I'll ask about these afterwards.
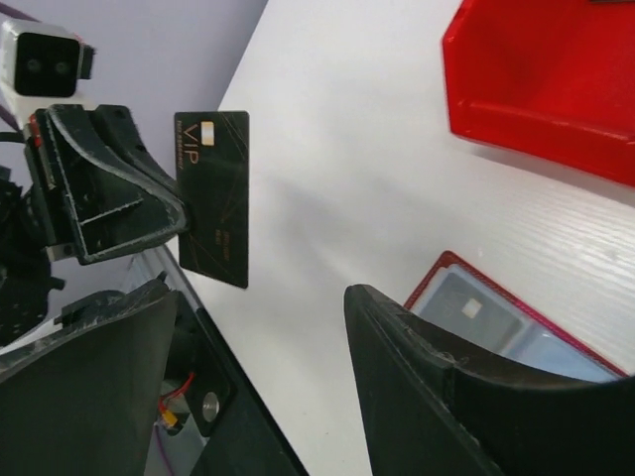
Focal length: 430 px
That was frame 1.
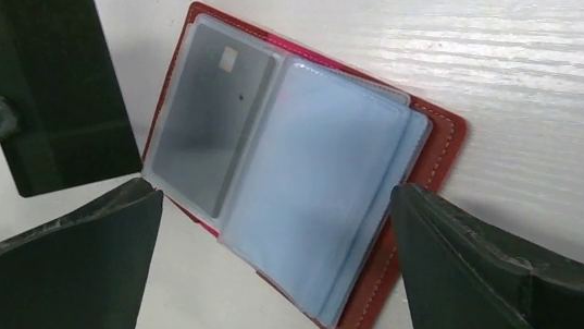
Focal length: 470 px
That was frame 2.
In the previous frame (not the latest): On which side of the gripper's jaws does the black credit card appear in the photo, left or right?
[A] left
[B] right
A
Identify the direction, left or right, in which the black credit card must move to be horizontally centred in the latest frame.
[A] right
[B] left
A
